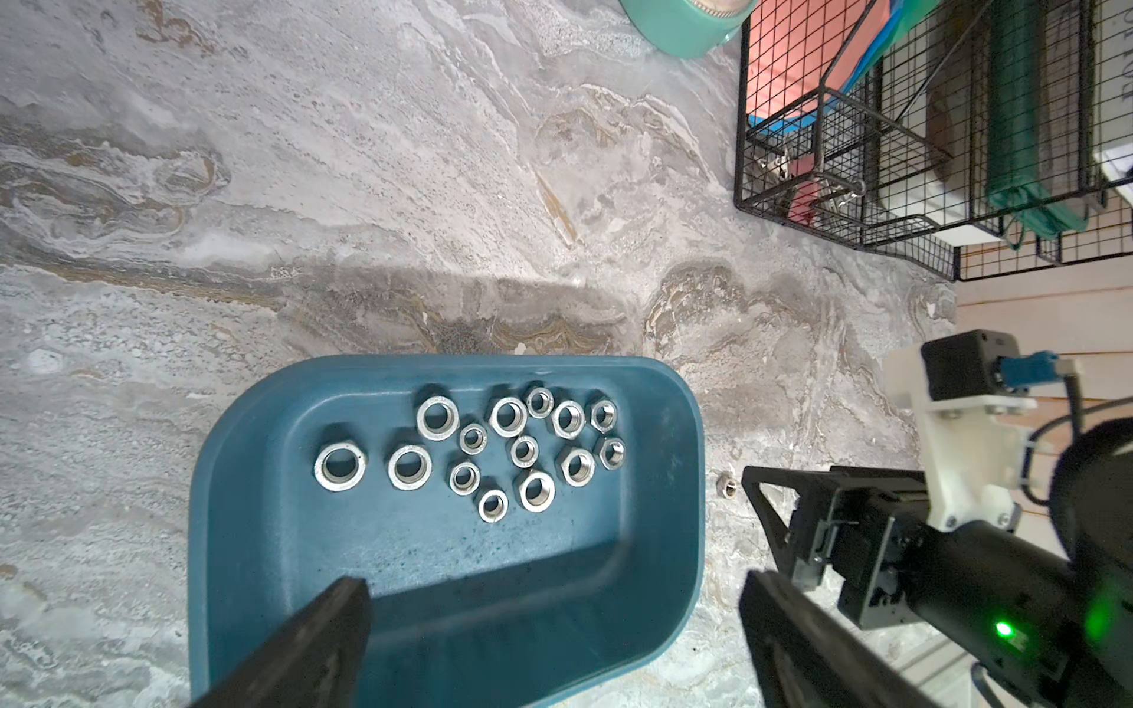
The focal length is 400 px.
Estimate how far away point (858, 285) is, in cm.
42.4
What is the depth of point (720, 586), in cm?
33.8
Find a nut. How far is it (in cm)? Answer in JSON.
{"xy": [332, 480], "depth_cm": 20.5}
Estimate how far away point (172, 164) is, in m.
0.186
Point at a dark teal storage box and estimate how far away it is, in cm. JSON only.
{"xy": [521, 608], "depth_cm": 25.1}
